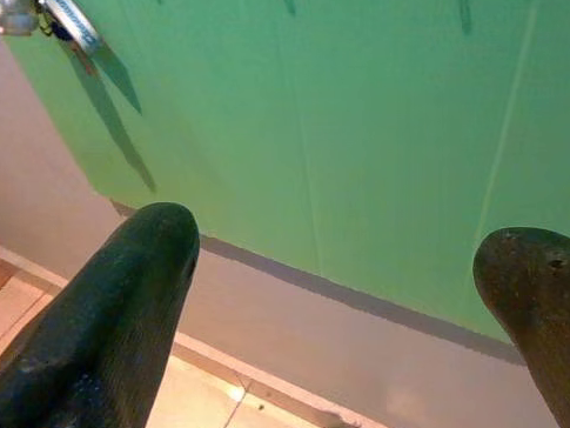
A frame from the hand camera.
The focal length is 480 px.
1. How far does the camera sit from point (528,162)?
9.2 in
2. How far does the camera sit from point (368,320)?
18.0 in
3. How far does the camera sit from point (168,272)?
3.3 in
4. How far does the camera sit from point (253,152)?
13.6 in
